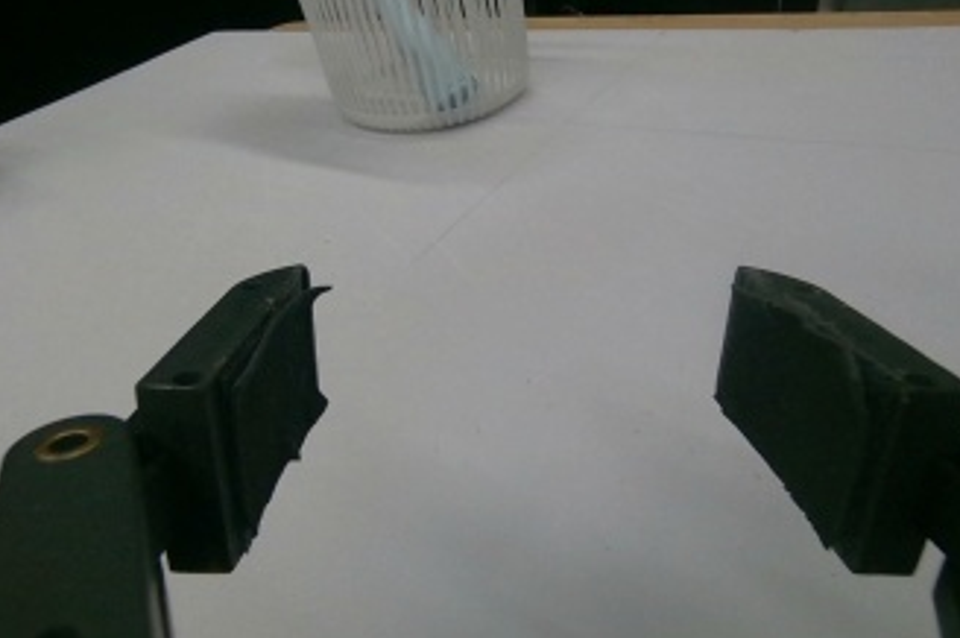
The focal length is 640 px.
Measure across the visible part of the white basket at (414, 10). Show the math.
True span: about 11.9 cm
Opposite edges: (314, 39), (524, 32)
Span in the image = sqrt((524 - 314)^2 + (39 - 32)^2) = 210 px
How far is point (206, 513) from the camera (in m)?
0.07
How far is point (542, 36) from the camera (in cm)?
47.3
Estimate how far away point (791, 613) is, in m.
0.13
